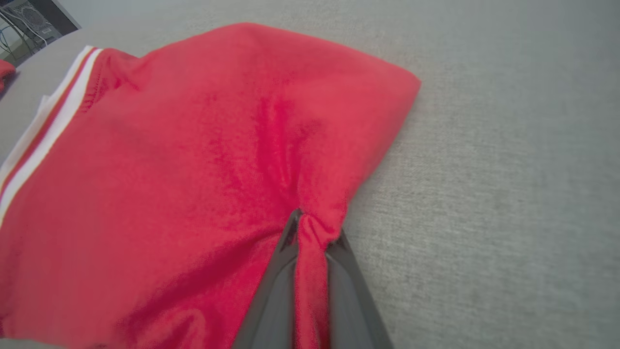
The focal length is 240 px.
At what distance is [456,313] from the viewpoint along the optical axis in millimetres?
72

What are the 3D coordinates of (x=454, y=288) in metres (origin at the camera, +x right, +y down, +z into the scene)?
(0.046, 0.030, 0.075)

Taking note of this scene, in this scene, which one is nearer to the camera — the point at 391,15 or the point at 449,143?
the point at 449,143

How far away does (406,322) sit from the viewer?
0.244 ft

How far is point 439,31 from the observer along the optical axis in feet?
0.461

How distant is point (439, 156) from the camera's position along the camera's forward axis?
0.319 ft

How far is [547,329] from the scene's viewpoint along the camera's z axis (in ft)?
0.216

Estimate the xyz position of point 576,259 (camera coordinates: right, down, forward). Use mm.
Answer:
(85, 21, 72)

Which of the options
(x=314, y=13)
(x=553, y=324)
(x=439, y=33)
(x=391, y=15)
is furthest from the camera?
(x=314, y=13)

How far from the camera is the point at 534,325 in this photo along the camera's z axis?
67 millimetres

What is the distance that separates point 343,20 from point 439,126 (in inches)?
5.02

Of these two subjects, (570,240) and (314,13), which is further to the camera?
(314,13)

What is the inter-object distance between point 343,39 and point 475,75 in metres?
0.087

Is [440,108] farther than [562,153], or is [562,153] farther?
[440,108]

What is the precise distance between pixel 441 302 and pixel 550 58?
13.3cm

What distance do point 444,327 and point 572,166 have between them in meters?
0.077

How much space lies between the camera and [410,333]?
0.074 metres

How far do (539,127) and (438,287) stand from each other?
0.267 feet

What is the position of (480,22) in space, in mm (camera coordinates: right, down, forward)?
(102, -102, 137)

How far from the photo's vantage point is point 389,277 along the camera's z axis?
0.079m

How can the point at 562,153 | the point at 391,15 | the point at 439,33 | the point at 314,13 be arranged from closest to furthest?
the point at 562,153 → the point at 439,33 → the point at 391,15 → the point at 314,13

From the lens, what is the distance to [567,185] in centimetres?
8.2

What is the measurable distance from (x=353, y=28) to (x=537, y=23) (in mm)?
107
